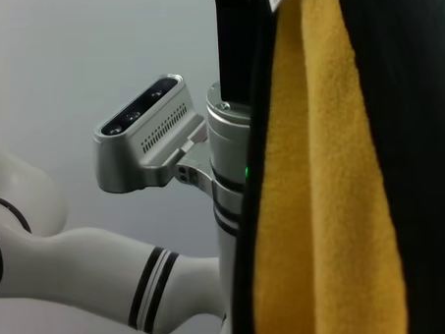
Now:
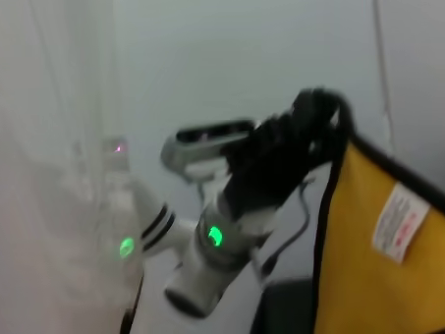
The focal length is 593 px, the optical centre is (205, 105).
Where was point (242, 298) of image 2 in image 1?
out of view
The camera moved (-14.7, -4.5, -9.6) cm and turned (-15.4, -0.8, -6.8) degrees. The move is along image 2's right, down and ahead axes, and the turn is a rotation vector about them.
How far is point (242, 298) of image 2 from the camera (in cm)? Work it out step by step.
In image 1: out of view, so can't triangulate
Estimated depth ≈ 84.7 cm
